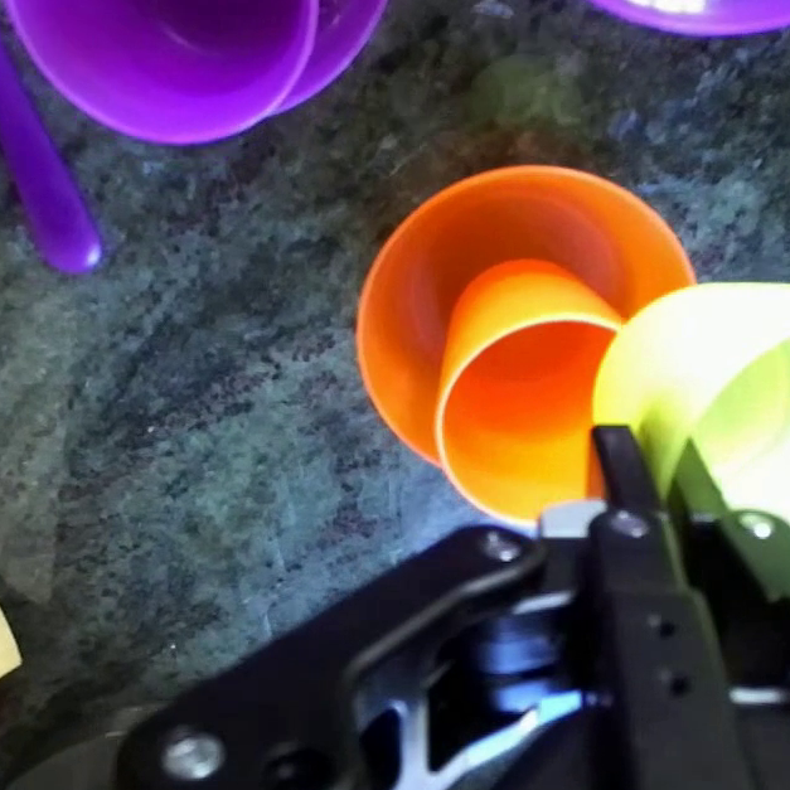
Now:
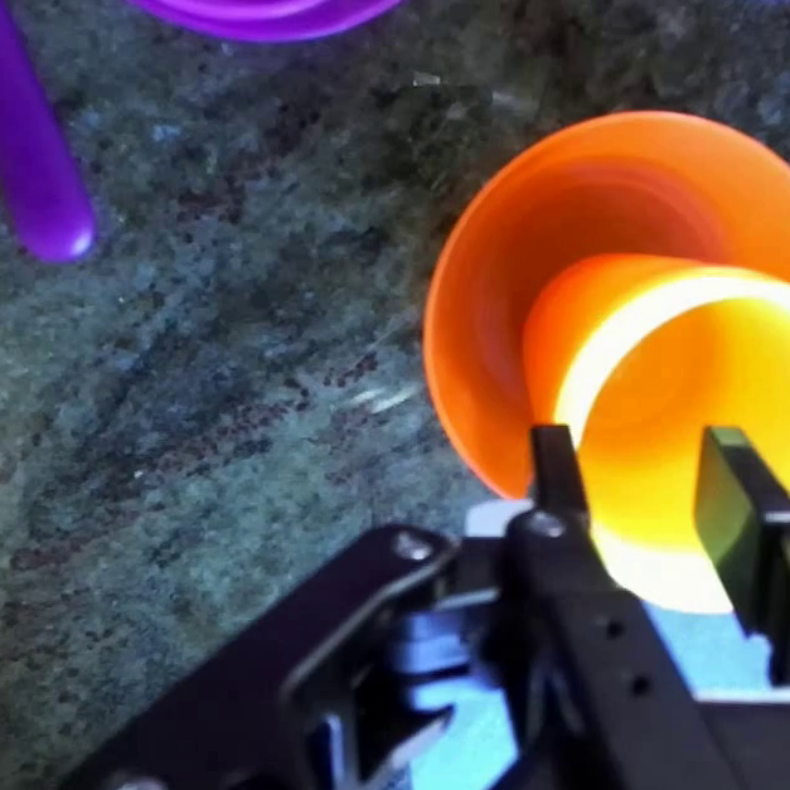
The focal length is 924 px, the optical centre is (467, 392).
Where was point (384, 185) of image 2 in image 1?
[332, 203]
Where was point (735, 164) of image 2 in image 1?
[606, 199]
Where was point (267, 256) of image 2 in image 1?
[240, 261]
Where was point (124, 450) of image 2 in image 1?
[138, 411]
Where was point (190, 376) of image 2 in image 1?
[186, 355]
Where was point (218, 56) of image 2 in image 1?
hidden
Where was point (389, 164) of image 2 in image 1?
[336, 186]
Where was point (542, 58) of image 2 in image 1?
[458, 97]
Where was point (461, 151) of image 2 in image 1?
[394, 175]
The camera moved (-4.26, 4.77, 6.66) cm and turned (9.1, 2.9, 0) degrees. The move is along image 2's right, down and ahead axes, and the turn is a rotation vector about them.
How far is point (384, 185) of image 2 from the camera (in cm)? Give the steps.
In image 1: (332, 203)
Lens distortion: small
Corrected for the turn = (332, 203) rotated by (-9.1, -2.9, 0) degrees = (287, 351)
Shift in y = 351 - 185 = 166 px
Pixels from centre = 351 - 392 = -41 px
Depth = (focal length × move down - pixels from centre × move ahead) / shift = (924 × 4.77 - (-41) × 6.66) / 166 = (4407.48 - (-273.06)) / 166 = 4680.54 / 166 = 28.2 cm
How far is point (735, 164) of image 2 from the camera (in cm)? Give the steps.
In image 1: (606, 199)
Lens distortion: small
Corrected for the turn = (606, 199) rotated by (-9.1, -2.9, 0) degrees = (556, 349)
Shift in y = 349 - 164 = 185 px
Pixels from centre = 349 - 392 = -43 px
Depth = (focal length × move down - pixels from centre × move ahead) / shift = (924 × 4.77 - (-43) × 6.66) / 185 = (4407.48 - (-286.38)) / 185 = 4693.86 / 185 = 25.4 cm
